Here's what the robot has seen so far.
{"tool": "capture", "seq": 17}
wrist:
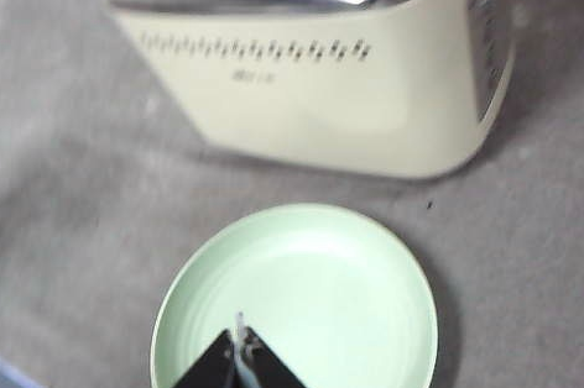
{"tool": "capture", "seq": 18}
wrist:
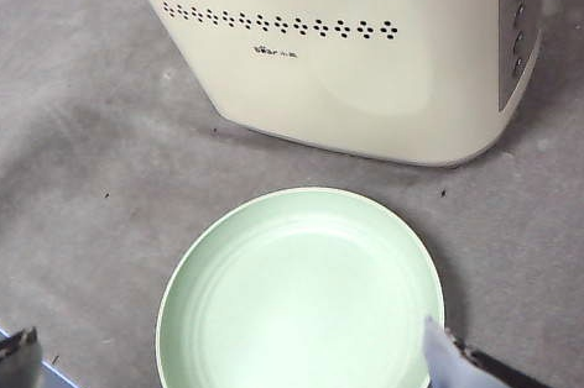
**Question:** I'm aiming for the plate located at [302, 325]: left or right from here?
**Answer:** right

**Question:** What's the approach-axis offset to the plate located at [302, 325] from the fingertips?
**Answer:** ~22.6 cm

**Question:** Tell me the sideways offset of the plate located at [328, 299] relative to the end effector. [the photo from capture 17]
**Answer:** right: 6.5 cm

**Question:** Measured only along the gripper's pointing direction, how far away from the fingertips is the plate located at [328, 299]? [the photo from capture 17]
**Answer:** ~24.0 cm

